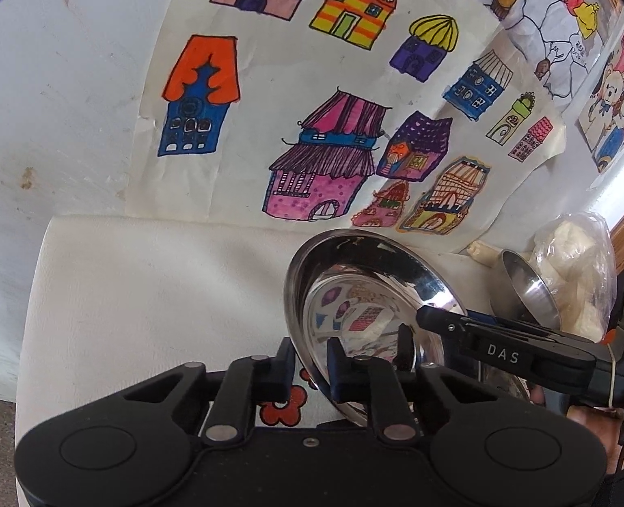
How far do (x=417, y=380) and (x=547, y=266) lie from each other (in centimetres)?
37.0

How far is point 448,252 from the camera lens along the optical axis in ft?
1.10

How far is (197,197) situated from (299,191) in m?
0.07

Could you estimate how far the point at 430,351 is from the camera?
8.21 inches

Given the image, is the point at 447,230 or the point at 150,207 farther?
the point at 447,230

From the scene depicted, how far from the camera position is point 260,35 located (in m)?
0.13

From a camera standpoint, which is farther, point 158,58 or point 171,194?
point 171,194

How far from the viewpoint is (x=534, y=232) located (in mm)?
385

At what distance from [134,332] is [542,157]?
413mm

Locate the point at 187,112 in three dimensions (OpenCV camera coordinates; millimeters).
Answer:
(-71, -82, 152)

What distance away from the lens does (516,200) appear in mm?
320

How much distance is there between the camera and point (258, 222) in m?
0.23

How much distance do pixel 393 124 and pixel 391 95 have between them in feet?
0.08

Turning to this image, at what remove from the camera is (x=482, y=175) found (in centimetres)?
26.6

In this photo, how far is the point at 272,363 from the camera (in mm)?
104

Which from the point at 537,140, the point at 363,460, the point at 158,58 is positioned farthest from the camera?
the point at 537,140

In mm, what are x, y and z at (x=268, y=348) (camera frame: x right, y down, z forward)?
(-26, 56, 173)

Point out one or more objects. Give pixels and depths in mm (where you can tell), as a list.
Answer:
- white bench (145,285): 163 mm
- shiny steel plate (368,293)
- flower-printed cloth (281,411): 150 mm
- plastic bag (579,273)
